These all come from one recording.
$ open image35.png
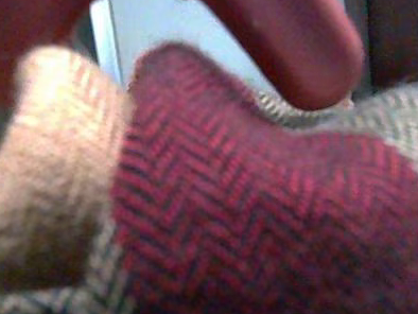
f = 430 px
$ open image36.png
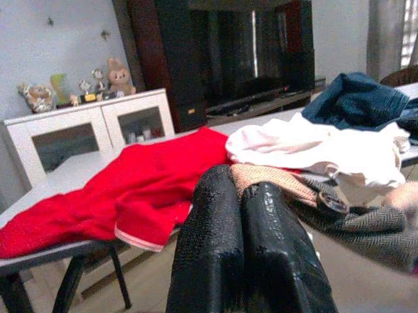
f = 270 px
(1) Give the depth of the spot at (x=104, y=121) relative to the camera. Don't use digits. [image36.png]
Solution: Forty-eight inches
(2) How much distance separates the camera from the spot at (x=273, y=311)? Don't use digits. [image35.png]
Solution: Two inches
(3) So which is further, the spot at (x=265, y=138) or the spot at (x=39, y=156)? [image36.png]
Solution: The spot at (x=39, y=156)
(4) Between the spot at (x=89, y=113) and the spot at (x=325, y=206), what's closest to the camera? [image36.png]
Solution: The spot at (x=325, y=206)
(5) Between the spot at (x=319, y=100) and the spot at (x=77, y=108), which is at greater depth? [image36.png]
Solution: The spot at (x=77, y=108)
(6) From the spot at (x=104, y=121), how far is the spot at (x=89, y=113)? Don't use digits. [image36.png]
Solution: Three inches
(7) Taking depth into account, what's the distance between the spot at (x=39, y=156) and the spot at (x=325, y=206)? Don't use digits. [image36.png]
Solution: Forty-eight inches
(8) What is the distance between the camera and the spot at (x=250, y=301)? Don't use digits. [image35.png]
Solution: Two inches
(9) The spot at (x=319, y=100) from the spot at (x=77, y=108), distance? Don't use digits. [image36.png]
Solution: Thirty-eight inches
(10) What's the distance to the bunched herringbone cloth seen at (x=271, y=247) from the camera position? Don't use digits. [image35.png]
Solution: Two inches
